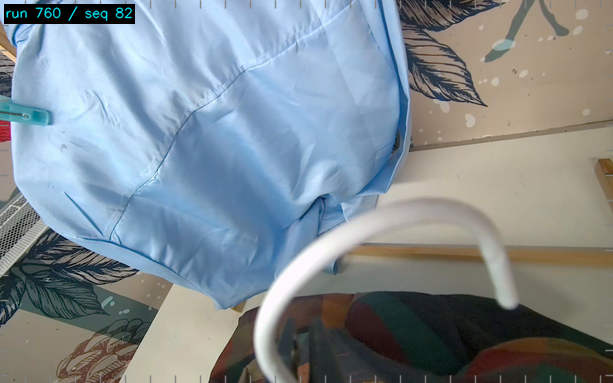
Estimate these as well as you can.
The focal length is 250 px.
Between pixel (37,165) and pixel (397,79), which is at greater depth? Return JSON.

{"answer": "pixel (397,79)"}

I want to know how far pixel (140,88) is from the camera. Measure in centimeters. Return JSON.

{"answer_cm": 21.8}

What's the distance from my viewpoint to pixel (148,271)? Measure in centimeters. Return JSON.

{"answer_cm": 30.0}

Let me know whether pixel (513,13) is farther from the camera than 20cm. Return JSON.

{"answer": true}

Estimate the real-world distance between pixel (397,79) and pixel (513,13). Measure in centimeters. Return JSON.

{"answer_cm": 25.7}

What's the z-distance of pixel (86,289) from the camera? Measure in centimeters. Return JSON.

{"answer_cm": 59.3}

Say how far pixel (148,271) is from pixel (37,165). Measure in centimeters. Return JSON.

{"answer_cm": 14.7}

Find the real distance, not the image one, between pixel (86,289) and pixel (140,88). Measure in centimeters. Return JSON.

{"answer_cm": 61.7}

